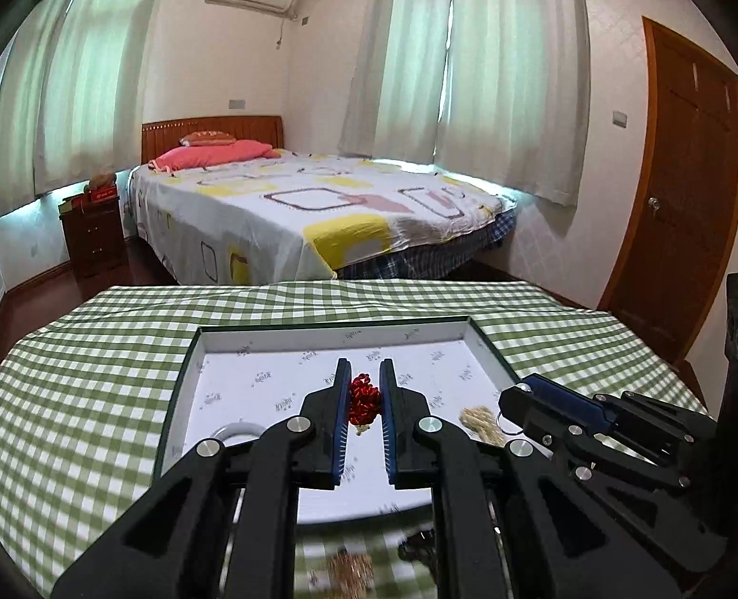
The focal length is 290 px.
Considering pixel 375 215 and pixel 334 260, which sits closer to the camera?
pixel 334 260

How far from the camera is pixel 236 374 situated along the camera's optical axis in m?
0.279

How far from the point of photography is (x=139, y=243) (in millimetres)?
1742

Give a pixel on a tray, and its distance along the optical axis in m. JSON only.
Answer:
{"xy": [173, 417], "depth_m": 0.192}

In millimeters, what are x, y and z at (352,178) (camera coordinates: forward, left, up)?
(1129, 66, 497)

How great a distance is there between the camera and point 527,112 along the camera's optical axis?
45.75 inches

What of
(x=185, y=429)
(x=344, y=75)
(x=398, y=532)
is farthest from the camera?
(x=344, y=75)

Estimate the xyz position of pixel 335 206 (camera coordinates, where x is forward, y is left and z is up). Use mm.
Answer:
(653, 77, 215)

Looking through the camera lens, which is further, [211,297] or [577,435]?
[211,297]

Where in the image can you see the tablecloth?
[81, 394]

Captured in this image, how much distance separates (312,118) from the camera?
7.144ft

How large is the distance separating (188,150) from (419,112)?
1551mm

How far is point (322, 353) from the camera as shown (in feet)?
1.069

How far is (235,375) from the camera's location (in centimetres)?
27.7

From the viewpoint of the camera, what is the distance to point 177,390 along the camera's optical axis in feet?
0.697

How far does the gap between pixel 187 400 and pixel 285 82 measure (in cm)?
303.6

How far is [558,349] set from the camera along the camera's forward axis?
373 millimetres

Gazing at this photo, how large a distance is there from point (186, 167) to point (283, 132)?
131.2 centimetres

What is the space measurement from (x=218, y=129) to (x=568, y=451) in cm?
272.1
